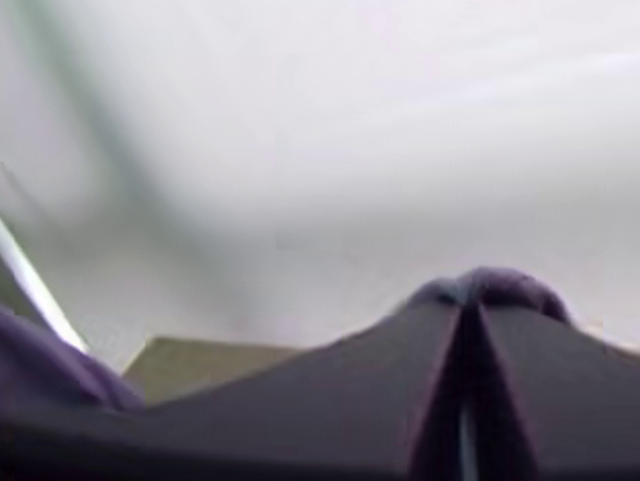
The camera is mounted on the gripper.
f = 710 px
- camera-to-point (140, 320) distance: 42 inches
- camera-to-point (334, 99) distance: 23 inches
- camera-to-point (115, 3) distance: 26 inches
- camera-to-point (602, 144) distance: 19 inches
